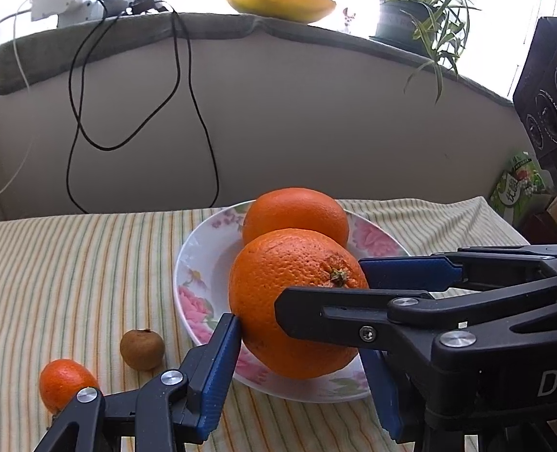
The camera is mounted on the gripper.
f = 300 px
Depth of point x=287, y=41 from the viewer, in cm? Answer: 36.8cm
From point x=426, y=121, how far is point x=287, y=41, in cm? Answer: 31.2cm
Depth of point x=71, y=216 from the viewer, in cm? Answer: 24.8cm
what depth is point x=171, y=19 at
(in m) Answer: 0.307m
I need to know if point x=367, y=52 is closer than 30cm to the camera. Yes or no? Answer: no
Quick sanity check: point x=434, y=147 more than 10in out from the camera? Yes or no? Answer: yes
